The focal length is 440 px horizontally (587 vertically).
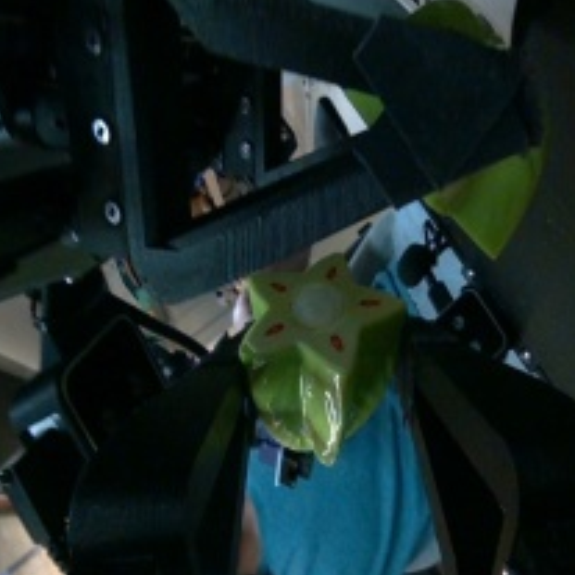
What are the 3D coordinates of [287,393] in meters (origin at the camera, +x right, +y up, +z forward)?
(0.000, -0.020, 0.113)

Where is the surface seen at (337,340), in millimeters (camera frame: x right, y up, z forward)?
(13, -10, 110)

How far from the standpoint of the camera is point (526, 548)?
0.226ft

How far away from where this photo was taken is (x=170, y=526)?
72 mm

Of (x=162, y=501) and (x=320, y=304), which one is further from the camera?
(x=320, y=304)

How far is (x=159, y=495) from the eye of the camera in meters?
0.073

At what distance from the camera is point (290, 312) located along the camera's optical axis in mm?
119

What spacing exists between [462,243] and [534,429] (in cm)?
27.5

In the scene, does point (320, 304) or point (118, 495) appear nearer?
point (118, 495)

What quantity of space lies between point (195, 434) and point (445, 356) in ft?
0.197

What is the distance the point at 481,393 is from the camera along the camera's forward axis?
88 mm

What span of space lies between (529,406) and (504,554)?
0.021m

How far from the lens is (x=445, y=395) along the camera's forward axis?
97 millimetres

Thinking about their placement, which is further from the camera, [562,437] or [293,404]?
[293,404]

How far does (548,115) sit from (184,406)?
195mm

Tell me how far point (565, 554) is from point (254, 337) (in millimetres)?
73

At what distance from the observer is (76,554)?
0.073m

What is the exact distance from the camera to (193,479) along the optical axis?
7.6cm

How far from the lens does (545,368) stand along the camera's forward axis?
0.283 metres

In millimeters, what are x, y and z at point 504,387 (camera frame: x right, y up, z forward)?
(45, -16, 89)

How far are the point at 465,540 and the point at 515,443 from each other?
0.124ft
